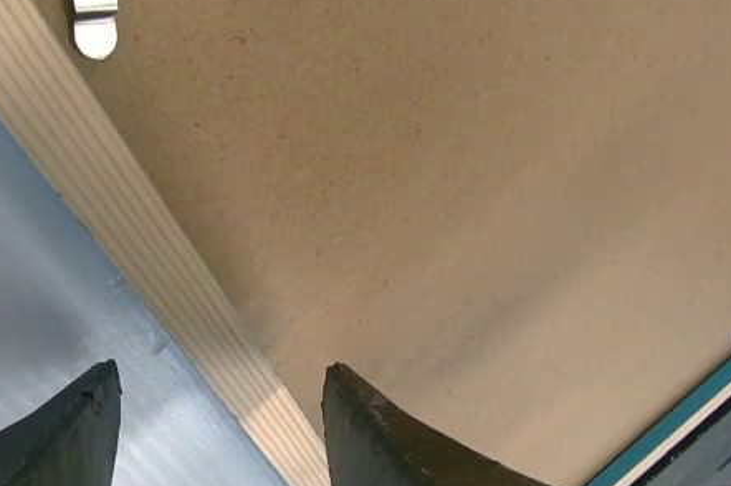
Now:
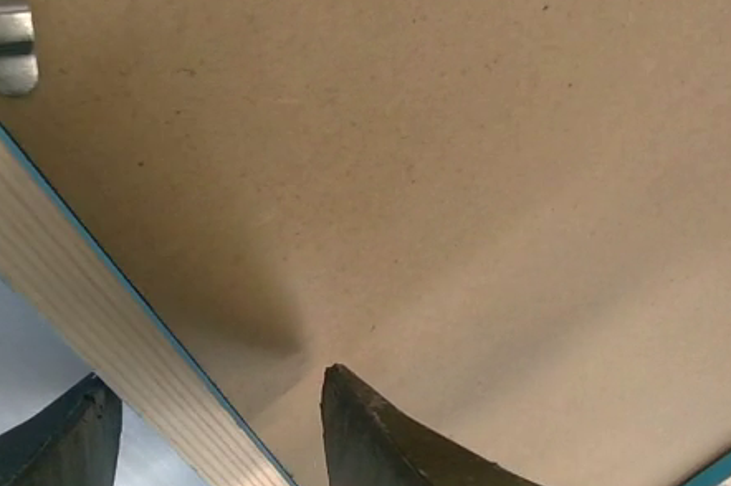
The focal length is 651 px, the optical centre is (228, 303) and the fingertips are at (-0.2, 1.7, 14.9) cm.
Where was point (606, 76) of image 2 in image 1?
[575, 51]
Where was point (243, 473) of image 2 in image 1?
[277, 421]
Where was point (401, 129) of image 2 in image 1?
[411, 96]
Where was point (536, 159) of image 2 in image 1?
[520, 125]
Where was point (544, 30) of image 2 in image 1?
[527, 8]
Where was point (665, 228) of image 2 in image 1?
[623, 191]
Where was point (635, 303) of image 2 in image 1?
[600, 260]
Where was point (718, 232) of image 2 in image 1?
[665, 194]
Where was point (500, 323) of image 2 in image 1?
[490, 278]
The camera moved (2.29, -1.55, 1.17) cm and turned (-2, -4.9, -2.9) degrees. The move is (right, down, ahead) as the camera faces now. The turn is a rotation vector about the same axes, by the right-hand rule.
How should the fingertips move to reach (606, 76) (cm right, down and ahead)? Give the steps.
Same point in image 1: (575, 51)
Lens distortion: small
With the camera's turn undone = (575, 51) rotated by (2, 4.9, 2.9) degrees = (670, 31)
Shift in x = 670 - 606 = 64 px
Pixels from centre = 670 - 228 = 442 px
Depth = (focal length * move right - pixels from centre * move ahead) / shift = (651 * 2.29 - 442 * 1.17) / 64 = (1490.79 - 517.14) / 64 = 973.65 / 64 = 15.2 cm
Right of the camera = (x - centre x) * depth / focal length = (606 - 228) * 15.2 / 651 = 8.8 cm
Down from the camera = (y - centre y) * depth / focal length = (76 - 303) * 15.2 / 651 = -5.3 cm
Offset = (right, down, depth) - fingertips = (8.8, -5.3, 15.2) - (-0.2, 1.7, 14.9) = (9.0, -7.0, 0.3) cm
Between the fingers? no
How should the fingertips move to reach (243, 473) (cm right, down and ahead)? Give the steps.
Same point in image 1: (277, 421)
Lens distortion: small
With the camera's turn undone = (277, 421) rotated by (2, 4.9, 2.9) degrees = (328, 402)
Shift in x = 328 - 243 = 85 px
Pixels from centre = 328 - 228 = 100 px
Depth = (focal length * move right - pixels from centre * move ahead) / shift = (651 * 2.29 - 100 * 1.17) / 85 = (1490.79 - 117) / 85 = 1373.79 / 85 = 16.2 cm
Right of the camera = (x - centre x) * depth / focal length = (243 - 228) * 16.2 / 651 = 0.4 cm
Down from the camera = (y - centre y) * depth / focal length = (473 - 303) * 16.2 / 651 = 4.2 cm
Offset = (right, down, depth) - fingertips = (0.4, 4.2, 16.2) - (-0.2, 1.7, 14.9) = (0.6, 2.5, 1.3) cm
Between the fingers? no
